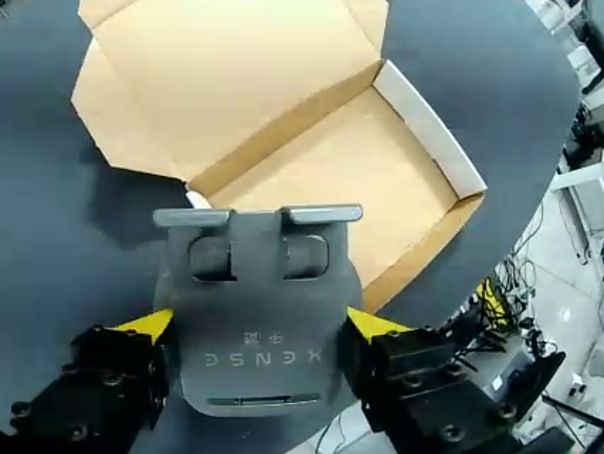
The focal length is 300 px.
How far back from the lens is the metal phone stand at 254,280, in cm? 8.9 cm
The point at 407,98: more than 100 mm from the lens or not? yes
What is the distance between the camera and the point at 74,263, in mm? 210 mm
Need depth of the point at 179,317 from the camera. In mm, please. 87 mm
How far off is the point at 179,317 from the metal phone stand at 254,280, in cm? 2.8 cm
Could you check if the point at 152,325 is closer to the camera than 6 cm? no
